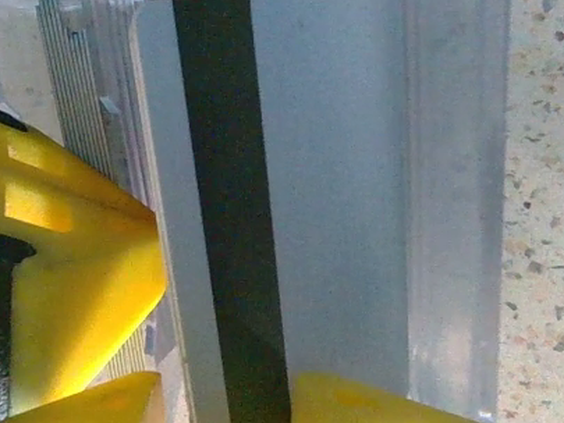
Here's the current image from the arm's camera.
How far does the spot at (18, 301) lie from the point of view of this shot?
6.7 cm
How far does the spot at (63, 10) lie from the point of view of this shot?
9.9 cm
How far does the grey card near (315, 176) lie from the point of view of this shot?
9.2 cm
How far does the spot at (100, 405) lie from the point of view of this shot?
7.5 cm
